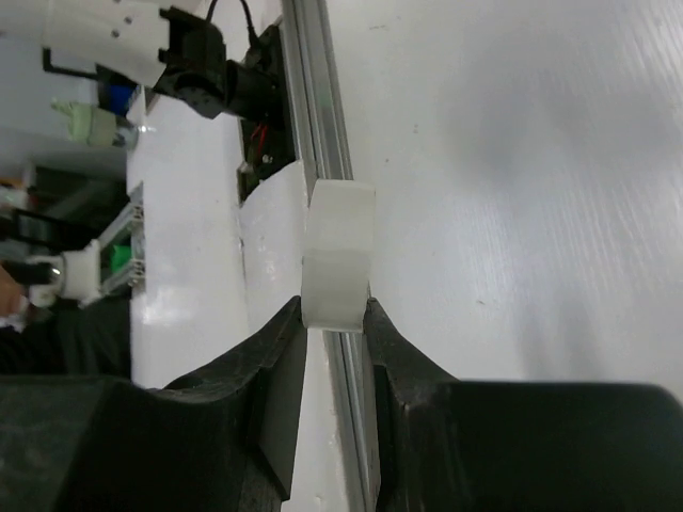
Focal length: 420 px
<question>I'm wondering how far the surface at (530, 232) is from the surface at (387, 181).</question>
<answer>About 144 mm</answer>
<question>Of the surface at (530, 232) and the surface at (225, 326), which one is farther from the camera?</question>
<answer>The surface at (225, 326)</answer>
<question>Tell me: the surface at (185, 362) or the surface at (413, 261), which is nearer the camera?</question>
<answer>The surface at (413, 261)</answer>
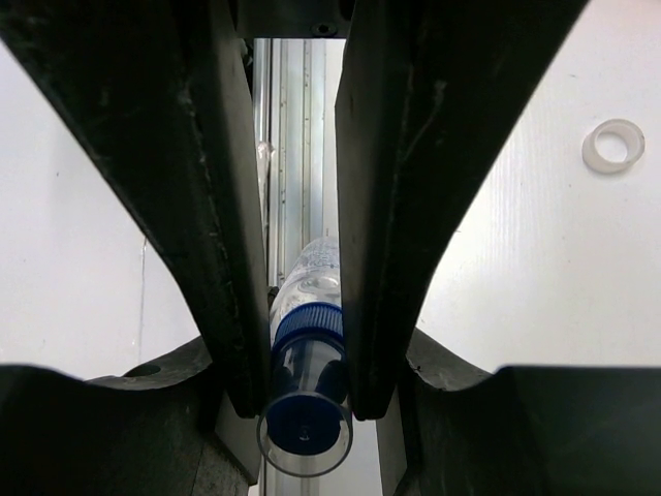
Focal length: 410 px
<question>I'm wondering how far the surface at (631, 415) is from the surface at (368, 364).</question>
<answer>About 45 mm</answer>
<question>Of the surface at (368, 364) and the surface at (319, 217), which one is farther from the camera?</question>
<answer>The surface at (319, 217)</answer>
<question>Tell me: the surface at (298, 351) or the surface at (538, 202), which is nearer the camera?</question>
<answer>The surface at (298, 351)</answer>
